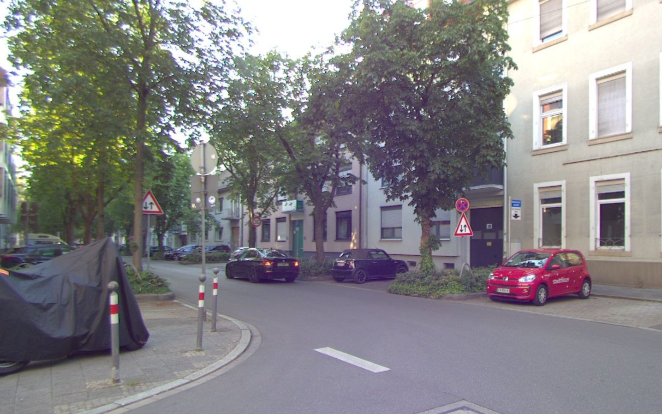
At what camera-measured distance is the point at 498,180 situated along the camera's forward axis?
64.4 feet

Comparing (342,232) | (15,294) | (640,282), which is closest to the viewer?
(15,294)

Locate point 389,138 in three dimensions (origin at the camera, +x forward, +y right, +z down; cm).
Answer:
(1420, 183, -204)

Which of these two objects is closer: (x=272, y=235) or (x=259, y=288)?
(x=259, y=288)

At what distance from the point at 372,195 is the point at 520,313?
18.4 metres

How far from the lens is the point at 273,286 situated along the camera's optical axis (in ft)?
51.4

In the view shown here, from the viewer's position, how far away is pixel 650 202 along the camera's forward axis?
47.0 ft

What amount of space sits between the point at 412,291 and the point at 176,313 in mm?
7246

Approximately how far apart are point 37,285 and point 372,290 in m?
10.5

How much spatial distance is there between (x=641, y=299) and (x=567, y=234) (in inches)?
208

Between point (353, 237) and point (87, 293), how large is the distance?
23.7 m

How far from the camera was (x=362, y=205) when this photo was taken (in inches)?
1121

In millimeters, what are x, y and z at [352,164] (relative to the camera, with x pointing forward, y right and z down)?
(29577, 1456, -2609)

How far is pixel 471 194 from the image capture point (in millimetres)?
21443

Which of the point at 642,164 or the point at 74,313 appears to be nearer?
the point at 74,313

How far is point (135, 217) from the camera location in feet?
47.2

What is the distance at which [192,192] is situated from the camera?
9.31 m

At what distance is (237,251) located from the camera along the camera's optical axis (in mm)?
30011

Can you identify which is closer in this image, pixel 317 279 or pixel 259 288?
pixel 259 288

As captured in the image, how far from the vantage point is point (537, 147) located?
18.1m

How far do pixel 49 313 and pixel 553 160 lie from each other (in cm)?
1722

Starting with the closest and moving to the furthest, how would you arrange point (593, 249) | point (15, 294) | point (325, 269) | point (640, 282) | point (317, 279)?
point (15, 294), point (640, 282), point (593, 249), point (317, 279), point (325, 269)

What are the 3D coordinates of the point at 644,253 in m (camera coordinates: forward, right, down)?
(14.38, 10.54, 1.47)
